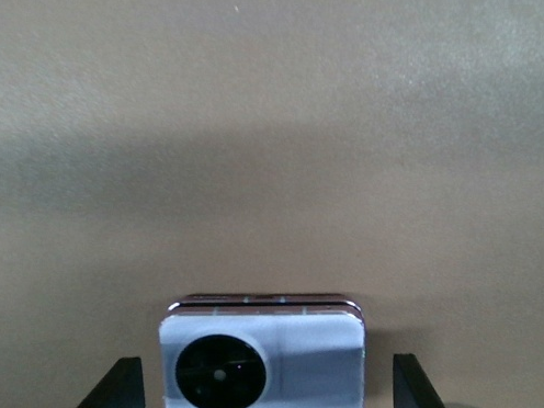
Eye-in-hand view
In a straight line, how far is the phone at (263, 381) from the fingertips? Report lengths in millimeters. About 15 millimeters.
